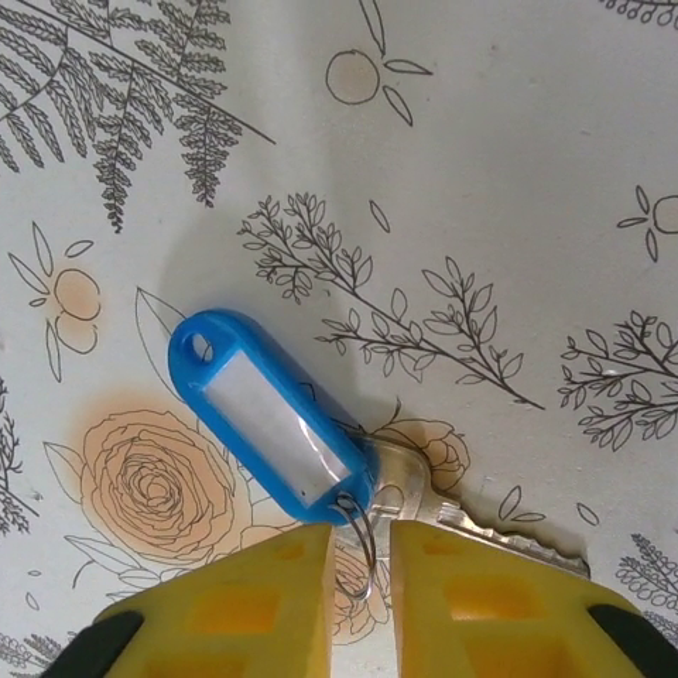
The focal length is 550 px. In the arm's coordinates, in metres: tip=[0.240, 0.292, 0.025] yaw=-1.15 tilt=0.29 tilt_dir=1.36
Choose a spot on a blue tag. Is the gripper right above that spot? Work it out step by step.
Blue tag: pixel (260, 425)
Where the gripper would land: (375, 512)
Gap right in the image ≈ -0.023 m
Gap up in the image ≈ 0.016 m
Image right, in the arm's axes = (cos(yaw), sin(yaw)) = (cos(-1.15), sin(-1.15)) = (0.408, -0.913)
Image up, in the arm's axes = (-sin(yaw), cos(yaw)) = (0.913, 0.408)
Move = gap right · image right + gap up · image up = -0.023 · (0.408, -0.913) + 0.016 · (0.913, 0.408) = (0.005, 0.028) m
New position = tip + move = (0.240, 0.292) + (0.005, 0.028) = (0.245, 0.320) m
Length of the move = √(0.005² + 0.028²) = 0.028 m
Lined up (within 0.02 m)? 0.028 ≥ 0.02, so no
